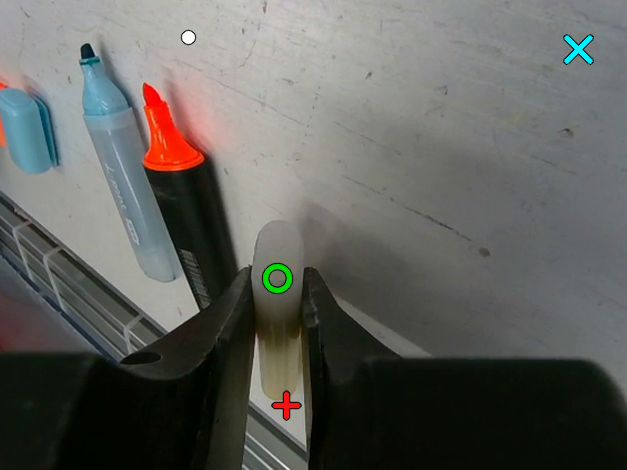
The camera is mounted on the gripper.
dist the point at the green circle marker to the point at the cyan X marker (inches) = 3.4
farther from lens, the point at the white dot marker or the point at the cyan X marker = point at the white dot marker
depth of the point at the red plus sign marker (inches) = 8.2
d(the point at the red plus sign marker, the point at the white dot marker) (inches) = 6.5
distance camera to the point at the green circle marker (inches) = 4.9
